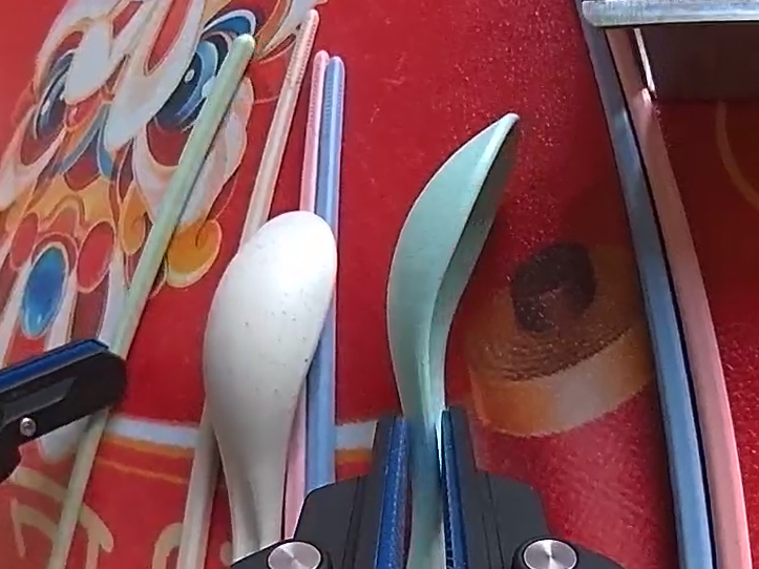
- With x counting up from the image's left edge, would assigning the white spoon at (270,304)'s x to the teal spoon at (450,219) by mistake give an x that is too small or too large?
- too small
- If a person described the white spoon at (270,304) as being to the left of the teal spoon at (450,219) here, did they get it right?
- yes
